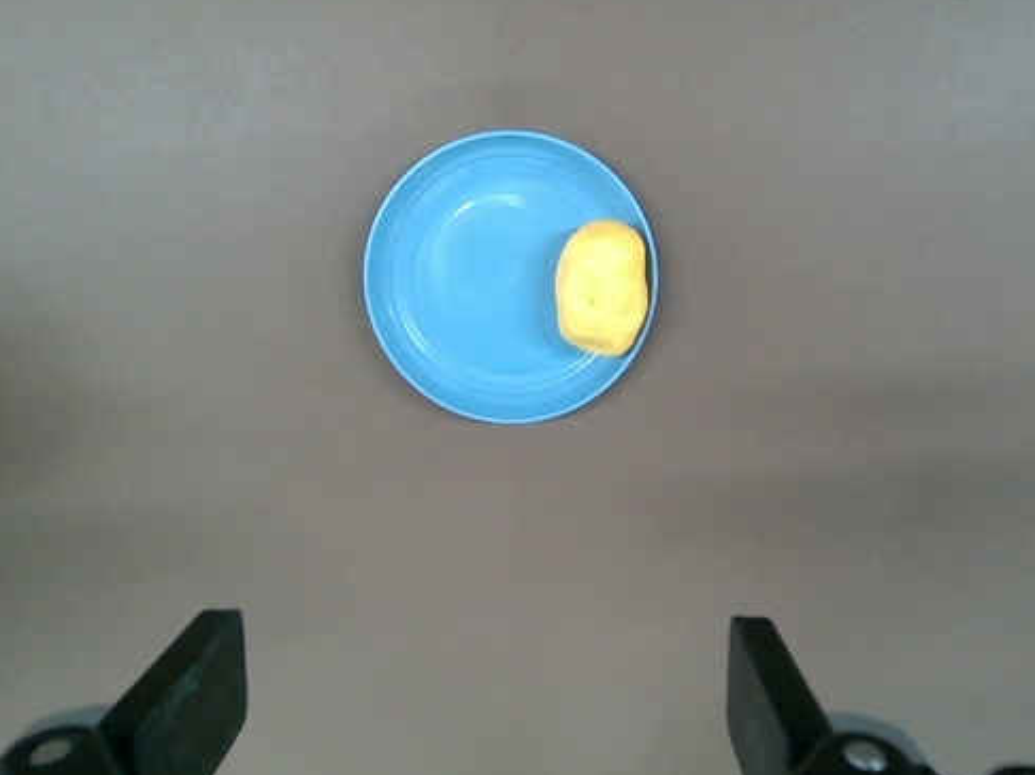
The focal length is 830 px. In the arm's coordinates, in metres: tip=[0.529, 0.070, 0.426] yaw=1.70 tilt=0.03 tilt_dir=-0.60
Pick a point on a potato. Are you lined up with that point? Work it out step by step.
Potato: pixel (603, 286)
Spot straight below the gripper: (537, 334)
Gap right in the picture ≈ 0.044 m
Gap up in the picture ≈ 0.039 m
Picture right, in the arm's axes = (cos(yaw), sin(yaw)) = (cos(1.70), sin(1.70)) = (-0.129, 0.992)
Picture up, in the arm's axes = (-sin(yaw), cos(yaw)) = (-0.992, -0.129)
Move = gap right × picture right + gap up × picture up = 0.044 × (-0.129, 0.992) + 0.039 × (-0.992, -0.129) = (-0.044, 0.039) m
Goal = tip + move = (0.529, 0.070) + (-0.044, 0.039) = (0.485, 0.109) m
Distance to move = √((-0.044)² + 0.039²) = 0.059 m
Lined up (within 0.02 m)? 0.059 ≥ 0.02, so no
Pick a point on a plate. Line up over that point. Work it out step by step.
Plate: pixel (471, 273)
Spot straight below the gripper: (537, 334)
Gap right in the picture ≈ -0.046 m
Gap up in the picture ≈ 0.044 m
Picture right, in the arm's axes = (cos(yaw), sin(yaw)) = (cos(1.70), sin(1.70)) = (-0.129, 0.992)
Picture up, in the arm's axes = (-sin(yaw), cos(yaw)) = (-0.992, -0.129)
Move = gap right × picture right + gap up × picture up = -0.046 × (-0.129, 0.992) + 0.044 × (-0.992, -0.129) = (-0.038, -0.051) m
Goal = tip + move = (0.529, 0.070) + (-0.038, -0.051) = (0.491, 0.019) m
Distance to move = √((-0.038)² + (-0.051)²) = 0.064 m
Already lined up (within 0.02 m)? 0.064 ≥ 0.02, so no
